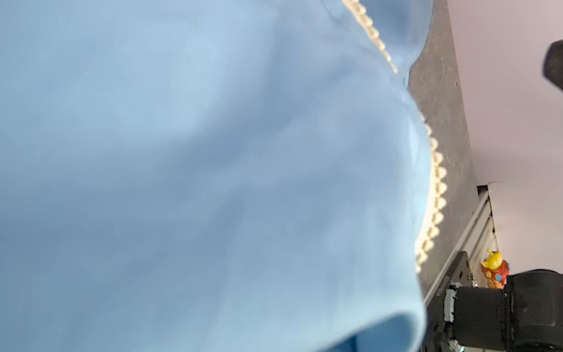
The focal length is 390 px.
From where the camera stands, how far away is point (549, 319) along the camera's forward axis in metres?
0.343

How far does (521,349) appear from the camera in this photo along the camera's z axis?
0.364 meters

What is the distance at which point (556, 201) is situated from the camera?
618 millimetres

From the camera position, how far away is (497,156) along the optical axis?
0.653 m

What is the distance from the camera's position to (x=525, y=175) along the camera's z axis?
63.5 centimetres

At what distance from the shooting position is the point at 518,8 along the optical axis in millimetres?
568

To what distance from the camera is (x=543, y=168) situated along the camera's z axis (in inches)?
24.21

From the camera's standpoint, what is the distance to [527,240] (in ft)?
2.186

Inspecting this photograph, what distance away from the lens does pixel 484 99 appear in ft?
2.094
